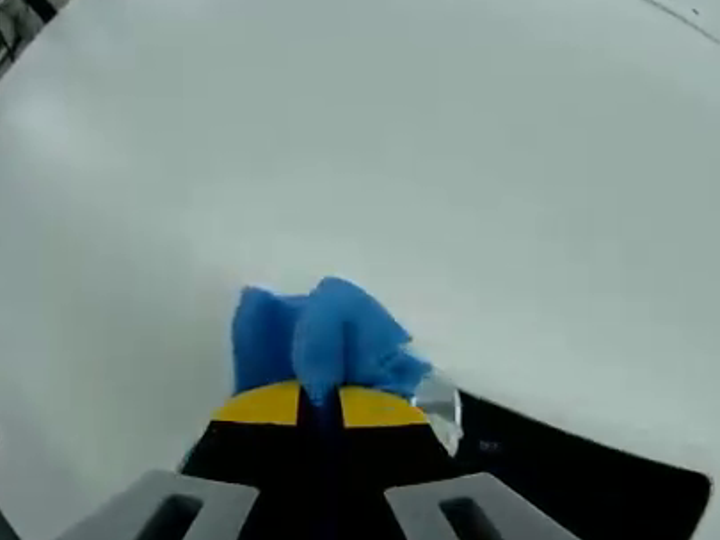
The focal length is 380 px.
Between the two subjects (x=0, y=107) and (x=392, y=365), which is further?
(x=0, y=107)

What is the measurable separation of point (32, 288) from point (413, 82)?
267 mm

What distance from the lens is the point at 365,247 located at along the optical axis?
0.160 meters

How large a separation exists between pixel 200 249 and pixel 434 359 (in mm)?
118

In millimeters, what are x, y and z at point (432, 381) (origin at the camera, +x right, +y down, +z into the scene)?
(26, 39, 127)

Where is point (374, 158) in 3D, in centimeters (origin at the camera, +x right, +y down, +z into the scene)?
(0.7, -5.2, 17.2)

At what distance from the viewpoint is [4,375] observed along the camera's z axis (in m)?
0.158

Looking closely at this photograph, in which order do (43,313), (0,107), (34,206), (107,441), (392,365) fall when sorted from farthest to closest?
(0,107), (34,206), (43,313), (107,441), (392,365)

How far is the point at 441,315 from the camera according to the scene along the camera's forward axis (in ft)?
0.489

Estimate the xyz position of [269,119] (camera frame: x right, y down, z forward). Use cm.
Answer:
(-4.8, -8.0, 18.5)

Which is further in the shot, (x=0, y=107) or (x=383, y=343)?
(x=0, y=107)

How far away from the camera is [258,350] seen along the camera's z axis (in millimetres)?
118

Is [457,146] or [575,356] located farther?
[457,146]

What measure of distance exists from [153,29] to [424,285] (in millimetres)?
295

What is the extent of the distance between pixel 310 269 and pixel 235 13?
211mm

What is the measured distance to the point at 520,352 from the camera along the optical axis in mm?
141

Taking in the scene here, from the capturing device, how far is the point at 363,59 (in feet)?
0.626

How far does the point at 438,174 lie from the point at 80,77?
31.2 centimetres

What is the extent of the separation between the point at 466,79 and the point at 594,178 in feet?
0.284

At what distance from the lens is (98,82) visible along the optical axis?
0.221m

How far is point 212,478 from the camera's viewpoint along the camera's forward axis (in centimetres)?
6.6

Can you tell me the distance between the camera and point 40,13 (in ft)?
1.311

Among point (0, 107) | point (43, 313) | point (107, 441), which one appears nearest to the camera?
point (107, 441)
